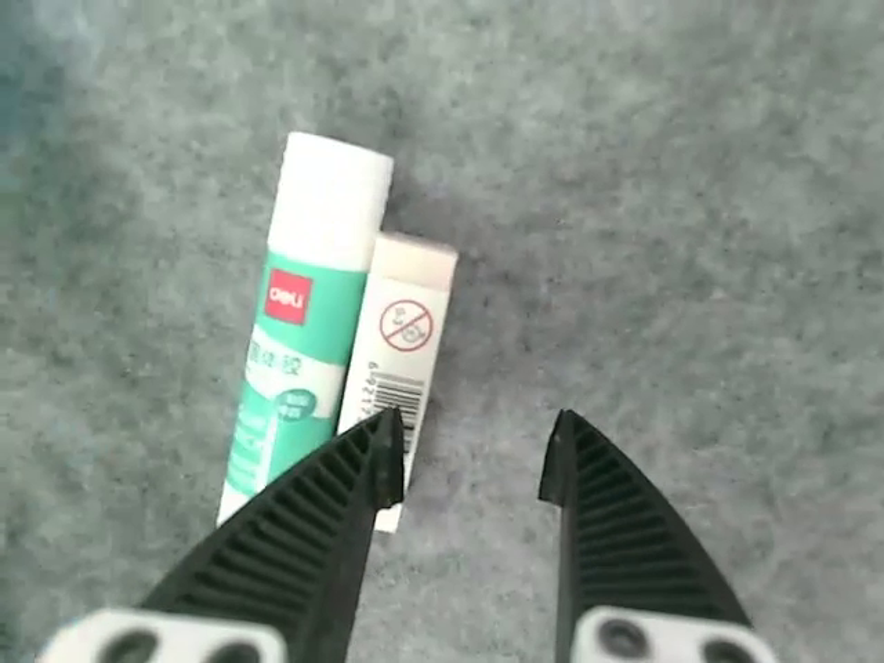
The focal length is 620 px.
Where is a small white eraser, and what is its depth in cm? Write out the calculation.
Location: (402, 363)
Edge pixels: (354, 350), (433, 367)
Apparent size = √((433 - 354)² + (367 - 350)²) = 81 px
Real size ≈ 1.7 cm
Distance = focal length · real size / apparent size = 620 · 1.7 / 81 = 13.0 cm
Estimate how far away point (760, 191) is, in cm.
13.4
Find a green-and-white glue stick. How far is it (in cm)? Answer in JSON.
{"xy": [307, 326], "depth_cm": 12.4}
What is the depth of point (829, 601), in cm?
15.0
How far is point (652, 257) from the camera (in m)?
0.137
